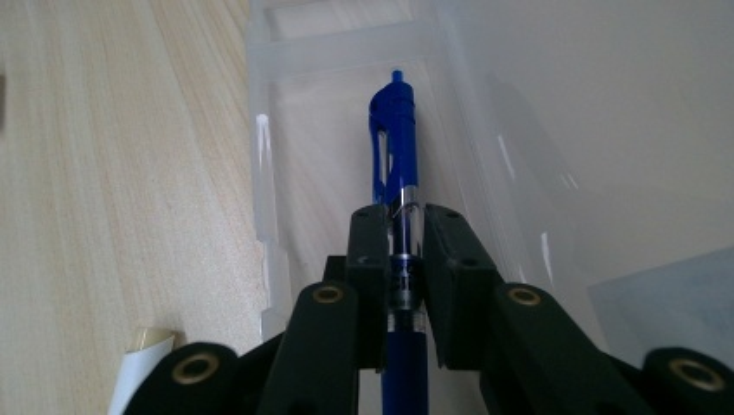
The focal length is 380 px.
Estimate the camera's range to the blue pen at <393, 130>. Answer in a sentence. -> The z-distance from the camera to the blue pen at <393, 130> is 10.7 centimetres.
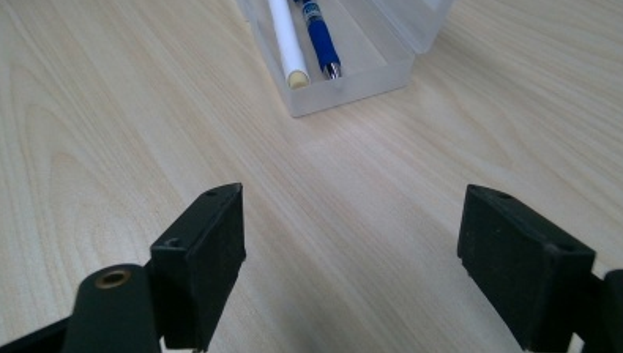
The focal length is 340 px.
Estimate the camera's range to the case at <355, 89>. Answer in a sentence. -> The z-distance from the camera to the case at <355, 89> is 18.0 centimetres.
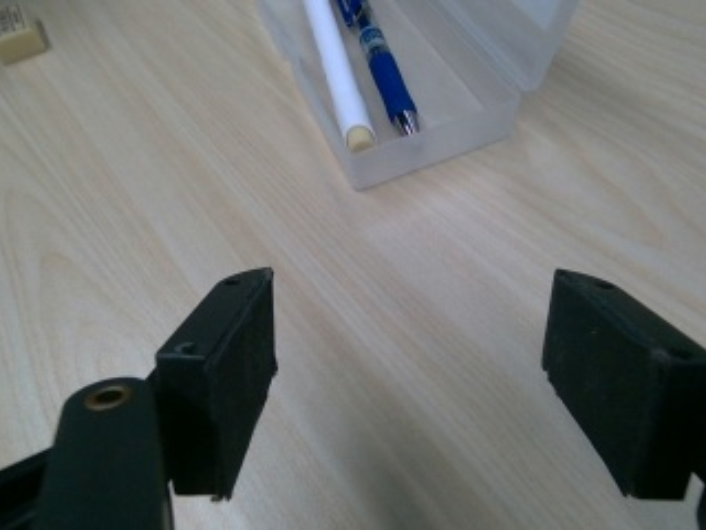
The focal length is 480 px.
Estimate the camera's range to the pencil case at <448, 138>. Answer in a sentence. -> The z-distance from the camera to the pencil case at <448, 138> is 18.0 centimetres.
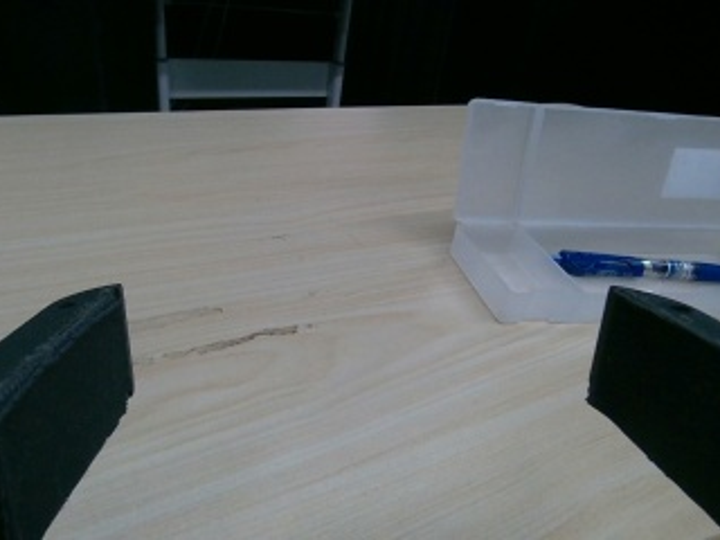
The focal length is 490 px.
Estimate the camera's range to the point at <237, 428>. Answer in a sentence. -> The z-distance from the camera to the point at <237, 428> is 17.9 centimetres.
